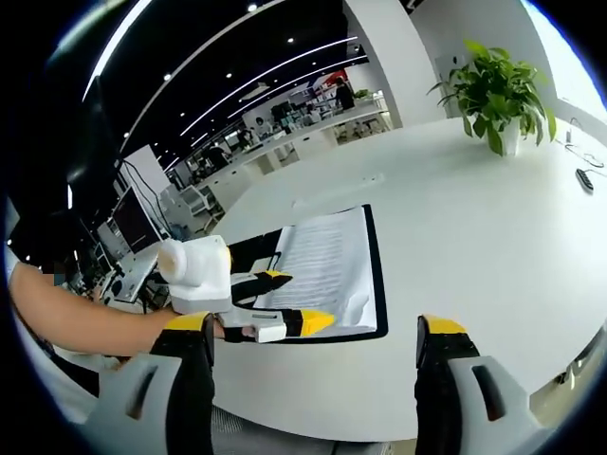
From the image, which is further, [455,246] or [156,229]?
[156,229]

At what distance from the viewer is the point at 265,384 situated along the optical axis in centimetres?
21.5

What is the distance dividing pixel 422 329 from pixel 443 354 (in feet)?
0.14

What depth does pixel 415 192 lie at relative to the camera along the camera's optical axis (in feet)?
1.38

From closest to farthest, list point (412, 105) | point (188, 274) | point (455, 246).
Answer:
point (188, 274) → point (455, 246) → point (412, 105)

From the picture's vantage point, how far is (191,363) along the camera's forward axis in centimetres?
7.9

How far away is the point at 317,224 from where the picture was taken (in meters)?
0.47

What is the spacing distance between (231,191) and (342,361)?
2.92m

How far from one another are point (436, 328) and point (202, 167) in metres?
5.62

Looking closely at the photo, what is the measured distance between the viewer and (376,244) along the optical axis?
0.35 m

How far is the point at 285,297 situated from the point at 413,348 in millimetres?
220

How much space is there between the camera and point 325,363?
216 mm

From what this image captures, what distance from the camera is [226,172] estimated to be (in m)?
2.75

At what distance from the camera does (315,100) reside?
14.201 ft

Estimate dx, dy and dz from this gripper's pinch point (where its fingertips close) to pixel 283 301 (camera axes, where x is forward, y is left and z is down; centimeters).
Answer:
(19.5, 5.2, 5.7)

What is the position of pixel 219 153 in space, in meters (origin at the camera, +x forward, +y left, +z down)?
(4.382, 2.321, -1.985)

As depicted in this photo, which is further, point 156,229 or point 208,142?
point 208,142

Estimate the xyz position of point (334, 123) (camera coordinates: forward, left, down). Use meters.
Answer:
(2.198, -0.278, -1.332)

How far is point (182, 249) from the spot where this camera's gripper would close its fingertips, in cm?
13.0

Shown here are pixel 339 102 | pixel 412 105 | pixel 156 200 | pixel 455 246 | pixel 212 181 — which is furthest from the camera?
pixel 339 102

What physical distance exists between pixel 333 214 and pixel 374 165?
0.30 m

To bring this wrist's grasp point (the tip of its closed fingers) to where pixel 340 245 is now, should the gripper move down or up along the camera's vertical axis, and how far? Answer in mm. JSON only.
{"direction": "up", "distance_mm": 36}

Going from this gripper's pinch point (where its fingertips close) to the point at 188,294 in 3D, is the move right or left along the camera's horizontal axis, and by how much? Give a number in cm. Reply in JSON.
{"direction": "left", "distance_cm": 12.0}

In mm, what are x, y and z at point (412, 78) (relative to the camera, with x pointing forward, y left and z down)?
(1809, -1328, -2037)

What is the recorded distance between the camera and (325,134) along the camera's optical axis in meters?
2.39

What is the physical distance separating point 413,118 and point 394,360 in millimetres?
2923

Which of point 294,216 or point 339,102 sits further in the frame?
point 339,102
